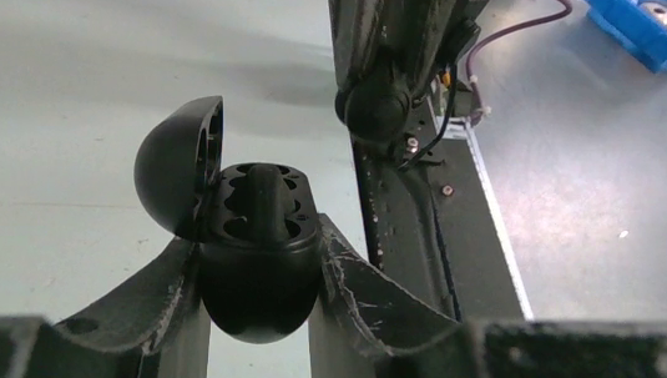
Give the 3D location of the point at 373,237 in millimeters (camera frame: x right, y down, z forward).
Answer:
(32, 41, 467)

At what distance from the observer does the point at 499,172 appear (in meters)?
0.557

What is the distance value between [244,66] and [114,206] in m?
0.209

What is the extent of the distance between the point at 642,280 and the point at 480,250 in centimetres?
16.2

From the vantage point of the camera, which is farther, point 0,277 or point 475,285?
point 475,285

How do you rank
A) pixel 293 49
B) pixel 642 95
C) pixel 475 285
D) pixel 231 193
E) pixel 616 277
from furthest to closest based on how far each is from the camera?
1. pixel 642 95
2. pixel 293 49
3. pixel 616 277
4. pixel 475 285
5. pixel 231 193

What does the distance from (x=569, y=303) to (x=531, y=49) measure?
0.359 metres

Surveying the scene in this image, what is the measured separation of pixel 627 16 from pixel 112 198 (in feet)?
2.294

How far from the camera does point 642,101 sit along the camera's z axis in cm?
70.8

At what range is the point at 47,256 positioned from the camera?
0.370 meters

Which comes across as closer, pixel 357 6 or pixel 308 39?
pixel 357 6

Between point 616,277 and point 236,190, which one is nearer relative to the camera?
point 236,190

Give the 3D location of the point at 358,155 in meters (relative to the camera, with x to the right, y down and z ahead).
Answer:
(0.022, -0.033, 0.520)

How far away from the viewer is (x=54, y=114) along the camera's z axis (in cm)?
43.9

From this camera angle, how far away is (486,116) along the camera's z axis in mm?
602

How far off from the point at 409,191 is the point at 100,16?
0.358m

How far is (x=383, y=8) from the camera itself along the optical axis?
120 millimetres

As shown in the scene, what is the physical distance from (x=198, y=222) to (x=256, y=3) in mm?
555

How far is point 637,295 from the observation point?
51.8cm

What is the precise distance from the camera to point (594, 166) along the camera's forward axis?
23.84 inches

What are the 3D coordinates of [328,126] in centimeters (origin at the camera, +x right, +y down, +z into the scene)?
(-0.6, -6.2, 52.7)

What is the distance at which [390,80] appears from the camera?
0.416 ft

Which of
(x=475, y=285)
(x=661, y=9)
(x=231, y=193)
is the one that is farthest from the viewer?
(x=661, y=9)
